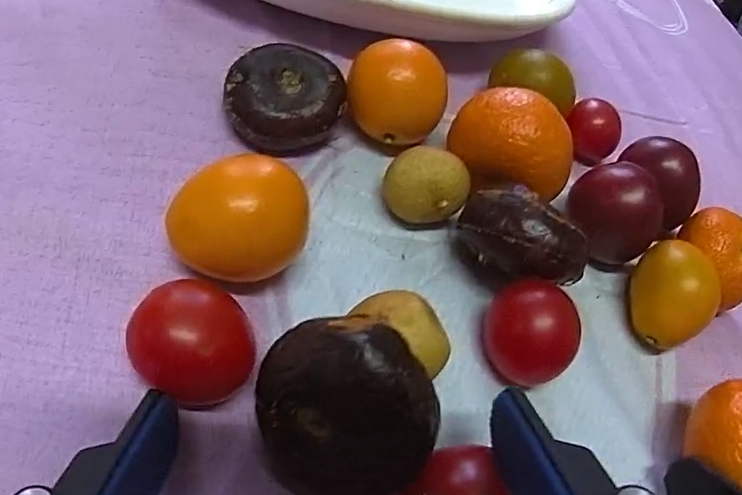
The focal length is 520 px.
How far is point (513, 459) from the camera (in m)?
0.099
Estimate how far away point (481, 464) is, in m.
0.109
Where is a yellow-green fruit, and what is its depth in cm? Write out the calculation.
Pixel: (402, 310)
Endpoints: (372, 295), (449, 355)
Size in the image = √((449 - 372)² + (355 - 295)²) = 98 px
True size ≈ 2.5 cm
Depth = focal length · true size / size in the image = 520 · 2.5 / 98 = 13.3 cm
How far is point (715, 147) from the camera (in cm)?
26.2
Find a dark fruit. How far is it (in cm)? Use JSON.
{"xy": [346, 402], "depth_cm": 9.8}
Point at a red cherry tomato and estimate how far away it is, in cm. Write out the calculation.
Pixel: (187, 337)
Endpoints: (163, 391), (223, 291)
Size in the image = √((223 - 163)² + (391 - 291)²) = 117 px
True size ≈ 2.7 cm
Depth = focal length · true size / size in the image = 520 · 2.7 / 117 = 12.0 cm
